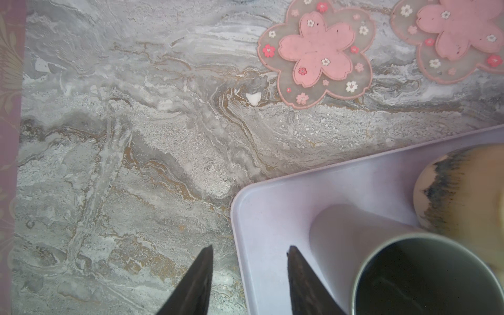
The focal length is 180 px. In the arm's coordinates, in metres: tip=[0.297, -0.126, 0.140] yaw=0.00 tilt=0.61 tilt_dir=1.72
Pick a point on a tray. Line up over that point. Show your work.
Tray: pixel (275, 208)
Where the gripper would land: (259, 213)
Error right in the image ≈ 0.020 m
Error up in the image ≈ 0.005 m
Image right, in the arm's axes = (cos(yaw), sin(yaw)) = (cos(0.00), sin(0.00)) = (1.000, 0.000)
Image up, in the arm's axes = (-sin(yaw), cos(yaw)) = (0.000, 1.000)
Move = error right · image right + error up · image up = 0.020 · (1.000, 0.000) + 0.005 · (0.000, 1.000) = (0.020, 0.005) m
New position = tip + move = (0.297, -0.126) + (0.020, 0.005) = (0.317, -0.121) m
Distance to move = √(0.020² + 0.005²) = 0.021 m
Lined up before moving (within 0.02 m)? 0.021 ≥ 0.02, so no
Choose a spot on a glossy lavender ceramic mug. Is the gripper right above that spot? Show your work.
Glossy lavender ceramic mug: pixel (392, 268)
Where the gripper would land: (259, 213)
Error right in the image ≈ 0.129 m
Error up in the image ≈ -0.042 m
Image right, in the arm's axes = (cos(yaw), sin(yaw)) = (cos(0.00), sin(0.00)) = (1.000, 0.000)
Image up, in the arm's axes = (-sin(yaw), cos(yaw)) = (0.000, 1.000)
Move = error right · image right + error up · image up = 0.129 · (1.000, 0.000) + (-0.042) · (0.000, 1.000) = (0.129, -0.042) m
New position = tip + move = (0.297, -0.126) + (0.129, -0.042) = (0.426, -0.168) m
Distance to move = √(0.129² + (-0.042)²) = 0.136 m
Lined up (within 0.02 m)? 0.136 ≥ 0.02, so no
